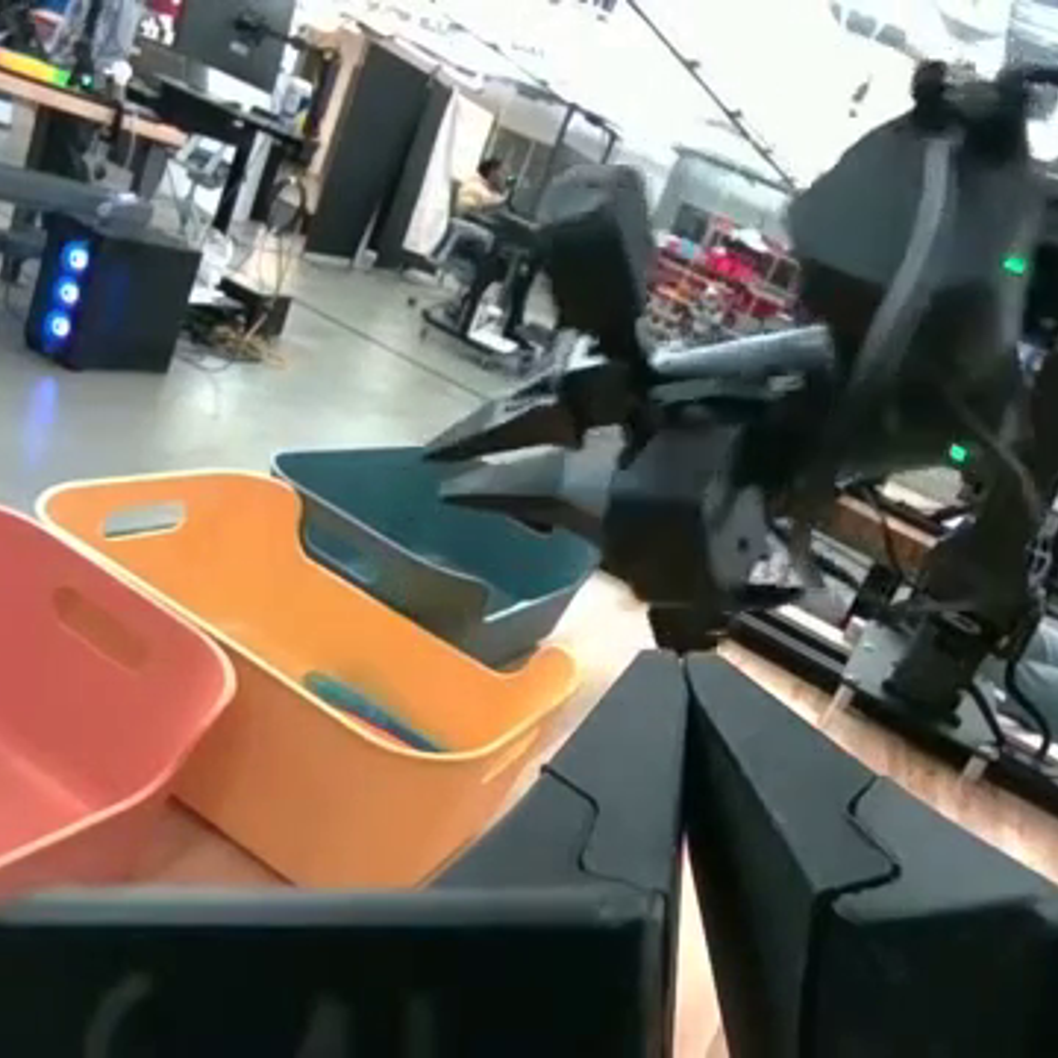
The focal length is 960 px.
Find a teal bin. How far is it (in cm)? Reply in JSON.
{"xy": [459, 598], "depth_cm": 45.8}
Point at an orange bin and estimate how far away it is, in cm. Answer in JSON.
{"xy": [348, 806], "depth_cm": 31.2}
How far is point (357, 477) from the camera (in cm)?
57.2
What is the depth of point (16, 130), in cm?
327.7
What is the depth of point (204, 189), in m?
3.700
